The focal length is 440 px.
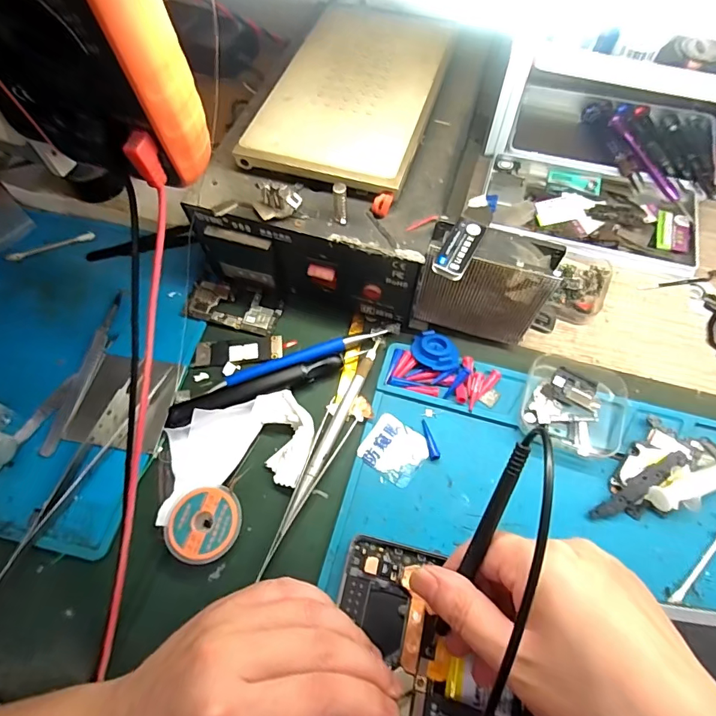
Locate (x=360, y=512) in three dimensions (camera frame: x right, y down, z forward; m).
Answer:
(0.002, 0.098, 0.282)

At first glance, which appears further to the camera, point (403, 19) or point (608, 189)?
point (608, 189)

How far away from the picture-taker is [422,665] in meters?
0.24

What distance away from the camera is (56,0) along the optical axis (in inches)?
5.72

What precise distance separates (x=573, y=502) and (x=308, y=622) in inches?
6.98

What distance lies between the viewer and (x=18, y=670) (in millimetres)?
244

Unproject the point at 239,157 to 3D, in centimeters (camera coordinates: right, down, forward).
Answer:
(-7.6, -12.9, 28.3)

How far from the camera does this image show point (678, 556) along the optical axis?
26.6 centimetres

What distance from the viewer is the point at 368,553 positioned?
0.873 ft

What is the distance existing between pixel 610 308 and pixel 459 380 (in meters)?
0.14

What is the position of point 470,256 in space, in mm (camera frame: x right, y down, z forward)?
(66, -60, 258)

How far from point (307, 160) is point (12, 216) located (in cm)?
28.6

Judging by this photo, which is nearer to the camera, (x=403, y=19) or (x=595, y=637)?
(x=595, y=637)

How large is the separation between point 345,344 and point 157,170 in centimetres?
16.6

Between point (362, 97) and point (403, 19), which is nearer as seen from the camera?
point (362, 97)

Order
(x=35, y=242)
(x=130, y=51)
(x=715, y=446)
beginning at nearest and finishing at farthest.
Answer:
(x=130, y=51) → (x=715, y=446) → (x=35, y=242)

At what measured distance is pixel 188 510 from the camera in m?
0.28

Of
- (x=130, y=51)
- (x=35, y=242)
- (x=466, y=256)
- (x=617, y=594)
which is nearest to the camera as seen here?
(x=130, y=51)

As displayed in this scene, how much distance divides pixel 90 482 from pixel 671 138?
0.56m

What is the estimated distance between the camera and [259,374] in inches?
12.48

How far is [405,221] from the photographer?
10.94 inches

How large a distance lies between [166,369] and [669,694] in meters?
0.31

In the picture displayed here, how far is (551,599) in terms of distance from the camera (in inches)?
7.24
